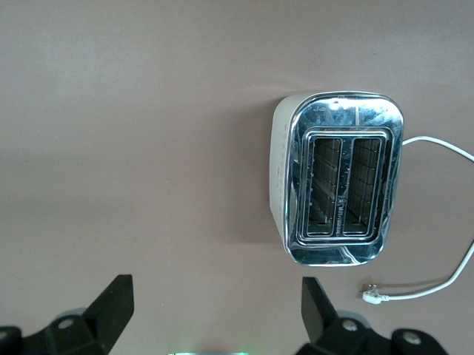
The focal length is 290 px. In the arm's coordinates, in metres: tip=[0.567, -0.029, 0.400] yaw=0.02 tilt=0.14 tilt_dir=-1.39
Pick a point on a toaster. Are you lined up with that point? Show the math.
Toaster: at (338, 178)
Spot straight below the gripper: (226, 158)
Offset right in the picture ≈ 0.151 m
Offset up in the picture ≈ 0.003 m
Picture right, in the arm's axes = (cos(yaw), sin(yaw)) = (cos(0.02), sin(0.02)) = (1.000, 0.020)
Picture up, in the arm's axes = (-sin(yaw), cos(yaw)) = (-0.020, 1.000)
Move = offset right × picture right + offset up × picture up = 0.151 × (1.000, 0.020) + 0.003 × (-0.020, 1.000) = (0.151, 0.006) m
Goal = tip + move = (0.567, -0.029) + (0.151, 0.006) = (0.718, -0.023) m
Distance to move = √(0.151² + 0.006²) = 0.151 m
Lined up (within 0.02 m)? 0.151 ≥ 0.02, so no
